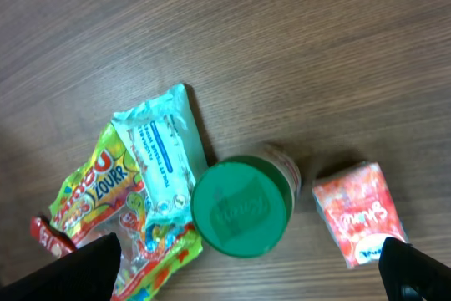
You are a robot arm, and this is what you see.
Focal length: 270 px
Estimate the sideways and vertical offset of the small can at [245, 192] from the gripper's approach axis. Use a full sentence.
It's 0.3 cm left and 2.5 cm down in the gripper's frame.
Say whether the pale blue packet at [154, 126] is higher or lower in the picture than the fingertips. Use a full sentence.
The pale blue packet at [154, 126] is higher in the picture.
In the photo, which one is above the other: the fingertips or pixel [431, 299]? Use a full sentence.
The fingertips appear above pixel [431, 299] in the photo.
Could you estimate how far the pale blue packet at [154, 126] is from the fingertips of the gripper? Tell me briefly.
About 17.8 cm.
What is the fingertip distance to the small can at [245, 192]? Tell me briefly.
Estimated at 7.7 cm.
